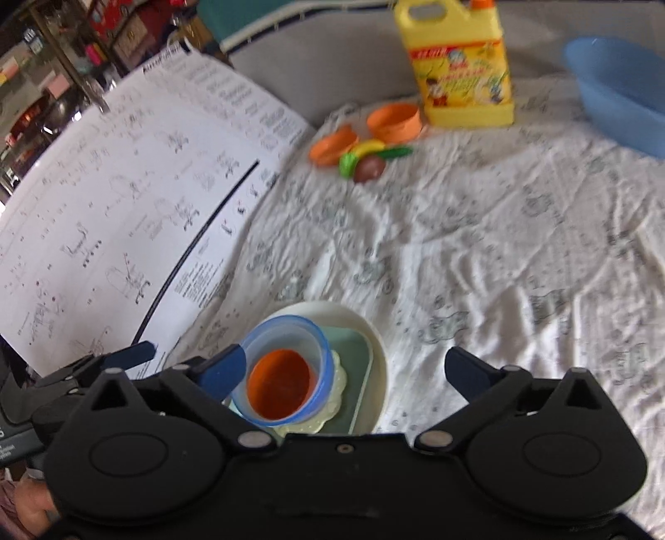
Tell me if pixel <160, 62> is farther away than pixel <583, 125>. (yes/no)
Yes
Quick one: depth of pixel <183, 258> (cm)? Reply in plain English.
The estimated depth of pixel <183, 258> from the camera is 46.5 cm.
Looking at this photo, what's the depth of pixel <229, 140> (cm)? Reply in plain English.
The z-distance from the camera to pixel <229, 140> is 56.8 cm.
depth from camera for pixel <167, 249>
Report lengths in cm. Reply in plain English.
The image puts pixel <167, 249> at a depth of 45.6 cm.
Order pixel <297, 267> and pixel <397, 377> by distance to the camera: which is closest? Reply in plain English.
Of pixel <297, 267> and pixel <397, 377>, the camera is closer to pixel <397, 377>.
